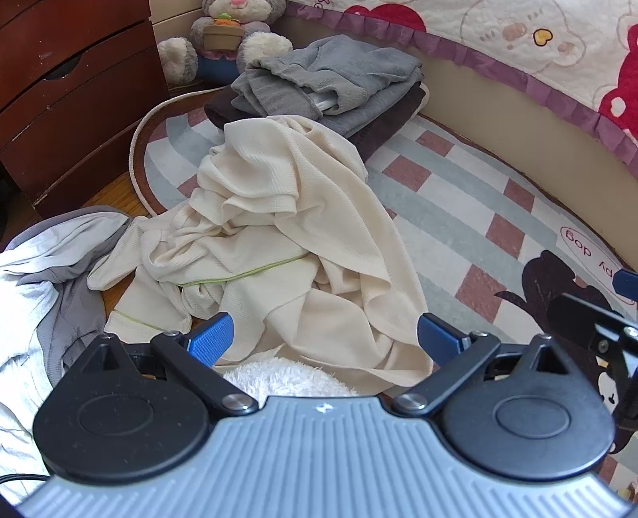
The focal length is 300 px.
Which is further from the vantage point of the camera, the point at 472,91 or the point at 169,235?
the point at 472,91

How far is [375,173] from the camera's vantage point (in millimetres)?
489

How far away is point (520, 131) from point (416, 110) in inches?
8.91

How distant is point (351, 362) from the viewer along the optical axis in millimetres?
308

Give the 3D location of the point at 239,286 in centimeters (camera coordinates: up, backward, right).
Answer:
(-4.2, -29.4, -8.5)

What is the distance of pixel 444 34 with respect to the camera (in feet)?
1.44

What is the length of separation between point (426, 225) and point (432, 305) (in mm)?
131

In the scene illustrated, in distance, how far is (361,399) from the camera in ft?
0.20

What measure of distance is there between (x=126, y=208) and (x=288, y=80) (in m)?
0.33

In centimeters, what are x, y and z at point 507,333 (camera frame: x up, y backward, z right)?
(-12.0, -33.3, 24.9)

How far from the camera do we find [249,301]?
291 mm

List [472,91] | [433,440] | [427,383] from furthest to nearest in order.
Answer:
[472,91]
[427,383]
[433,440]

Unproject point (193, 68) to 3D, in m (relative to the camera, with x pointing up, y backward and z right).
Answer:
(0.389, -0.526, -0.284)

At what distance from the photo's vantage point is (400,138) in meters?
0.55

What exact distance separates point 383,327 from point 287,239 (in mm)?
149

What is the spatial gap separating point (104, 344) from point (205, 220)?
9.61 inches

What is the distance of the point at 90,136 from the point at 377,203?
477 mm

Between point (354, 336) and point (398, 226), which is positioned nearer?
point (354, 336)

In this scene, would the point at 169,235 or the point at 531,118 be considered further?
the point at 531,118

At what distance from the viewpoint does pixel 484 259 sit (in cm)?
40.2

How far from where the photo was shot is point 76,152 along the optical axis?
35.3 cm

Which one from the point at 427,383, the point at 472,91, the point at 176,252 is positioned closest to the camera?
the point at 427,383

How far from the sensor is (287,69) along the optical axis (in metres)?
0.34
